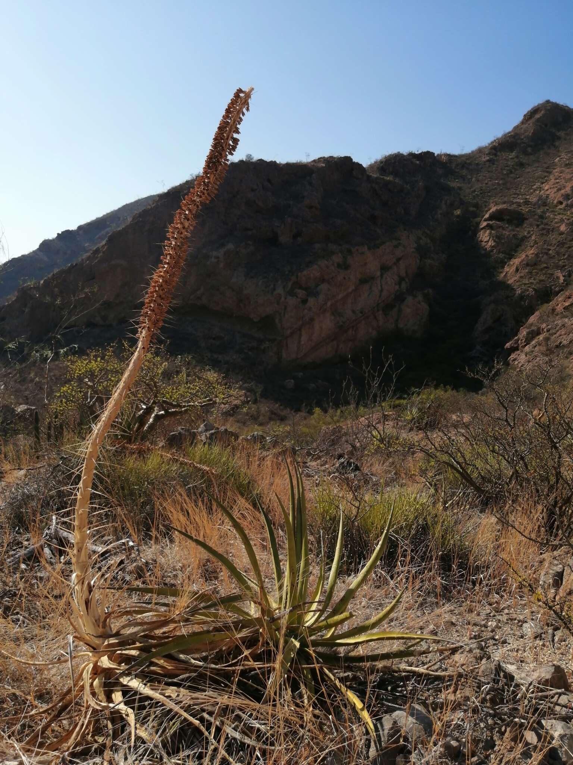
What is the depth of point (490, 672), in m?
2.084
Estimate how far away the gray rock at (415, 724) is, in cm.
182.5
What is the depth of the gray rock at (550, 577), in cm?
324.8
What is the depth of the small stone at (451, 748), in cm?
175.9
